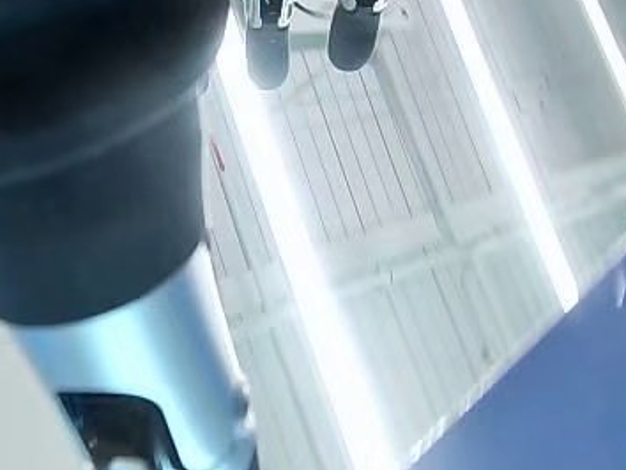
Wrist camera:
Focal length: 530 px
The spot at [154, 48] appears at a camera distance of two inches.
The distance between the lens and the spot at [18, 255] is two inches.
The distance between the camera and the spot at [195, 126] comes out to three inches.
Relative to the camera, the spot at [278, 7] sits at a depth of seven inches.
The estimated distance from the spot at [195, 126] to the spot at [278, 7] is five inches.
